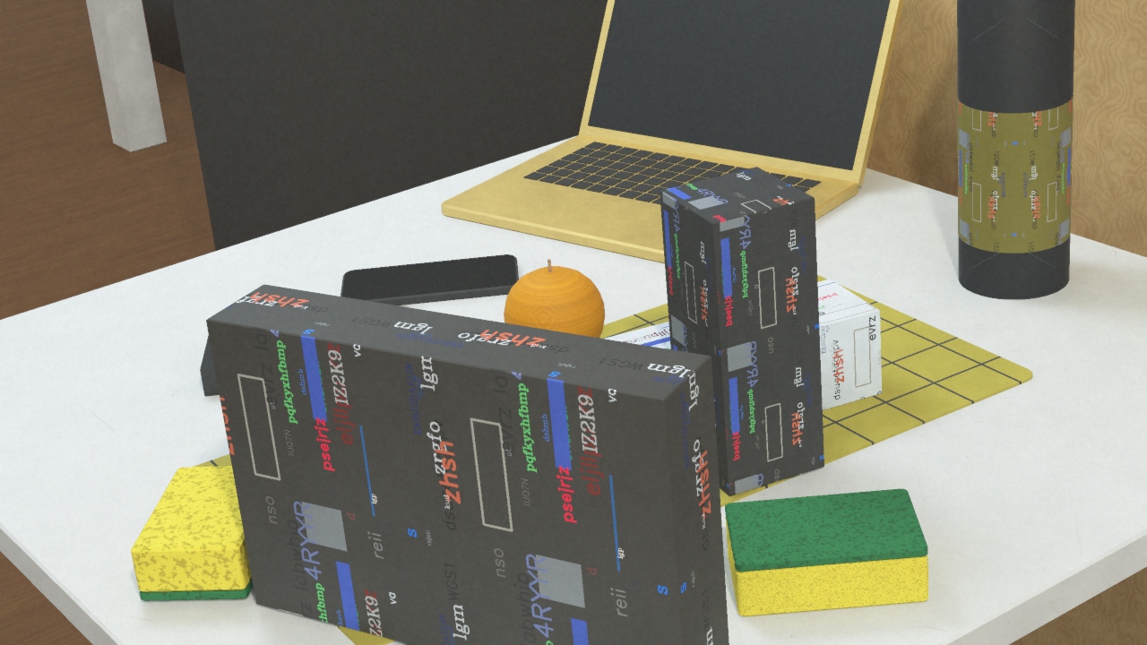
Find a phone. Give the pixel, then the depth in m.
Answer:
[433, 280], 1.660 m

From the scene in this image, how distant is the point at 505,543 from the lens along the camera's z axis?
1.09 m

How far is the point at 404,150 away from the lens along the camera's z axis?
8.670 feet

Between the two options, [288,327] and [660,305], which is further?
[660,305]

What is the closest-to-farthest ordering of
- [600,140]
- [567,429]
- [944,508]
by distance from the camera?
[567,429] < [944,508] < [600,140]

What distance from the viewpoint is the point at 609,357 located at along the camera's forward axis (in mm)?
1044

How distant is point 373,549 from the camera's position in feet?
3.76

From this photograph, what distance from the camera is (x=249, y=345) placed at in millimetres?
1130

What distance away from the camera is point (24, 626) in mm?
2486

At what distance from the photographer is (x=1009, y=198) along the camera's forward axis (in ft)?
4.95

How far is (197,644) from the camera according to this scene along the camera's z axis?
118.8cm

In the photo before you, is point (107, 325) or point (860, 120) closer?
point (107, 325)

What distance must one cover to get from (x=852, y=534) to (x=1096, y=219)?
0.66m

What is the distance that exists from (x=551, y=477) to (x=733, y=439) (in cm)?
25.2

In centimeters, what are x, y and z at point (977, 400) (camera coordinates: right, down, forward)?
(28.8, 5.6, 139.0)

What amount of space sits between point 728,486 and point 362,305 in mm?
297

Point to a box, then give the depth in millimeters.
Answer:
(470, 475), 1083 millimeters

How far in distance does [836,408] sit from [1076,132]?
17.93 inches

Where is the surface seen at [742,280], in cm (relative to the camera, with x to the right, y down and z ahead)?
(10.7, -2.6, 123.7)
